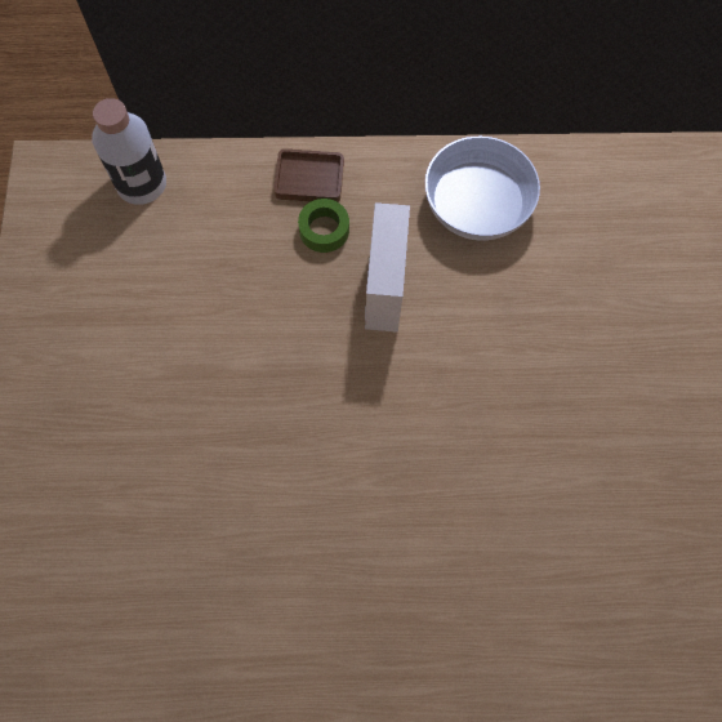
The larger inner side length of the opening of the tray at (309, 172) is 6.3 cm.
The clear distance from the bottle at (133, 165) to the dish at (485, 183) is 27.1 cm.
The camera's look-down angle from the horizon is 70°.
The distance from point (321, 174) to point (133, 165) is 19.3 cm.
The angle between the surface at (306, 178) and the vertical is 90°.
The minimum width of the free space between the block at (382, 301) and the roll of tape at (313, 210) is 2.7 cm.
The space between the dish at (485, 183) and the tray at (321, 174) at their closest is 8.8 cm.
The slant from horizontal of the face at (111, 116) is 1°.
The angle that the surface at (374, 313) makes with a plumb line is 0°.
